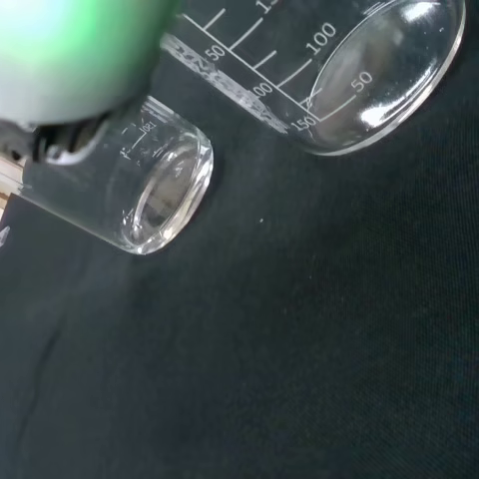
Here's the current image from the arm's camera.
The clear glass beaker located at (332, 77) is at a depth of 0.159m.
